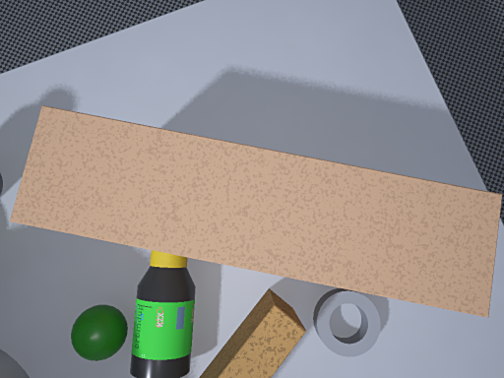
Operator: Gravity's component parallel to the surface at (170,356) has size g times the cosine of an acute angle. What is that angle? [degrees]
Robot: 61
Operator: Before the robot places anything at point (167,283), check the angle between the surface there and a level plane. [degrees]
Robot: 32
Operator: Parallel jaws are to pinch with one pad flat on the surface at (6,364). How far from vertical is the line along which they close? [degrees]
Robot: 75
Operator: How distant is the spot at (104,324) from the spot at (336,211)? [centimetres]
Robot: 20.5
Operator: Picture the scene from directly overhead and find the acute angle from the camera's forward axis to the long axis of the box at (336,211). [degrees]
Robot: 80
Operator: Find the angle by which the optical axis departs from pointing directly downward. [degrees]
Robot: 7
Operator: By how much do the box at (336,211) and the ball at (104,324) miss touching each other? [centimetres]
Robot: 6.1
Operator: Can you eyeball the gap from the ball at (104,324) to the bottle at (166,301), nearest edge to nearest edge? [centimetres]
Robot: 0.7
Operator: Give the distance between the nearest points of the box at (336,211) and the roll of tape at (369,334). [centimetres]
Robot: 1.1
